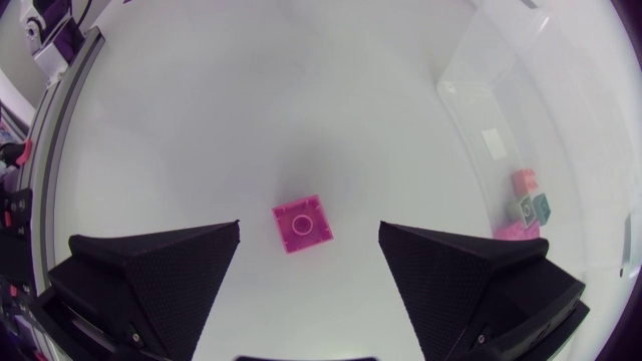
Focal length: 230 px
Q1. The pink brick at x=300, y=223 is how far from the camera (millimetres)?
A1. 147 mm.

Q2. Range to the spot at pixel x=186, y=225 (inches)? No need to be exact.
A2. 6 in.

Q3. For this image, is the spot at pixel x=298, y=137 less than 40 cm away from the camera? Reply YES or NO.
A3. YES.

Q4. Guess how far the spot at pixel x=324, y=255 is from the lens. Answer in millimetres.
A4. 159 mm.

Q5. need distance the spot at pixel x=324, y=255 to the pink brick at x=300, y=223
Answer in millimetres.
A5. 34 mm.

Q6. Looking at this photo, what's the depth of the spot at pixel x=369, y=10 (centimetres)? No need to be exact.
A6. 28 cm.

